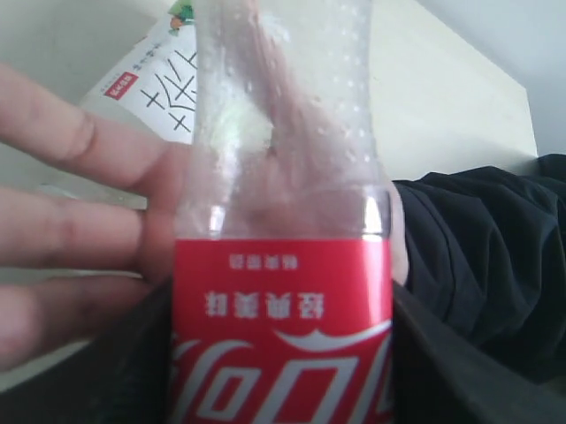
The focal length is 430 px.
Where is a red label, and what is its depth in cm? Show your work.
Position in the image: (281, 322)
Edges: (173, 332), (390, 332)
Apparent size = 390 - 173 = 217 px
Actual size: about 4.4 cm
Distance from the camera = focal length * actual size / apparent size = 430 * 4.4 / 217 = 8.7 cm
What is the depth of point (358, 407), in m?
0.081
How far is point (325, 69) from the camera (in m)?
0.100
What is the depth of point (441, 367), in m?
0.075
